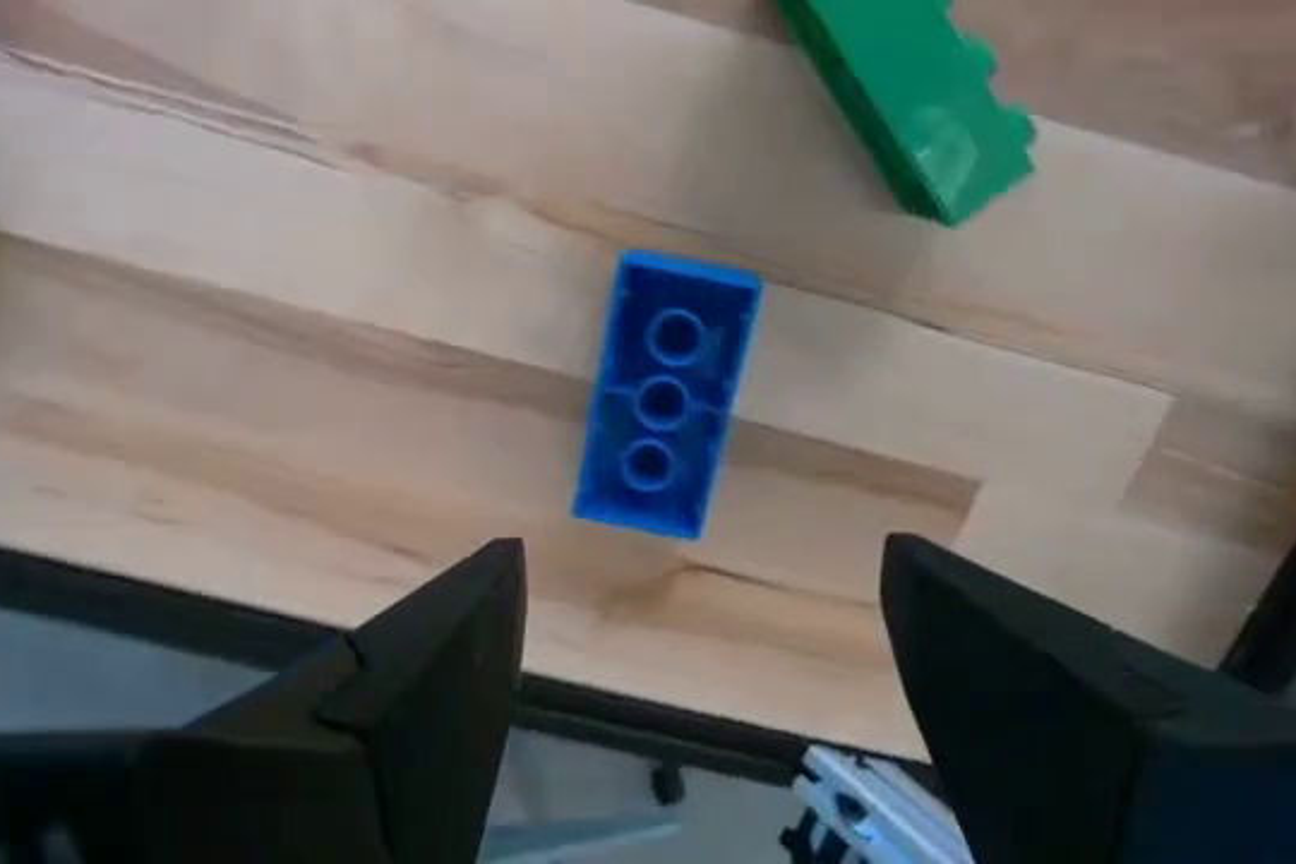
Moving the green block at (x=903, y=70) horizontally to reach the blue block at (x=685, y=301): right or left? Left.
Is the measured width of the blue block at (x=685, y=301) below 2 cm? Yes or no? No.
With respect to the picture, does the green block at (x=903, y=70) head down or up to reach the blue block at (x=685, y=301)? Down.
